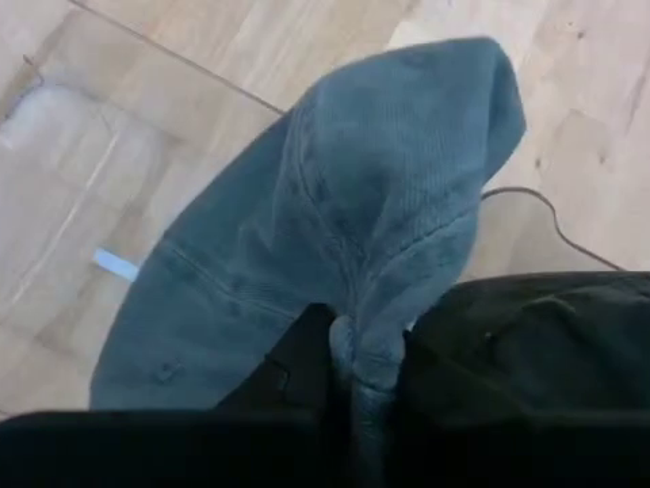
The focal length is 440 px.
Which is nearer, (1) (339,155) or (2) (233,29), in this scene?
(1) (339,155)

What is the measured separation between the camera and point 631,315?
0.161 m

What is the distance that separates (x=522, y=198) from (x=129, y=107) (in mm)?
279

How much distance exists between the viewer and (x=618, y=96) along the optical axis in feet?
1.169

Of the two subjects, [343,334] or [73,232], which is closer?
[343,334]

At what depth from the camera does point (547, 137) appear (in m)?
0.336

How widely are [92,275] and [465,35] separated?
315 millimetres

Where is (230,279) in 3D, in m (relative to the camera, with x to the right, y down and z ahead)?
(-0.033, 0.013, 0.150)

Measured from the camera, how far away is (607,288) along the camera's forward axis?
0.588ft

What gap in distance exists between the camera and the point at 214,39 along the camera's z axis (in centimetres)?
29.5

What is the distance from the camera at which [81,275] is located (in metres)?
0.251

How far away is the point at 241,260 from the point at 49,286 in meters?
0.169

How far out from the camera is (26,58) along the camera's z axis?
0.873ft

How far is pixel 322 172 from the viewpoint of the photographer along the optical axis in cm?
11.6

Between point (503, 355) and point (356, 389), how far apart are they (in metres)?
0.120

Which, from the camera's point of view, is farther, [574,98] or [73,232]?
[574,98]

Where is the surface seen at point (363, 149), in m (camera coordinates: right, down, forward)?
(0.010, -0.024, 0.113)
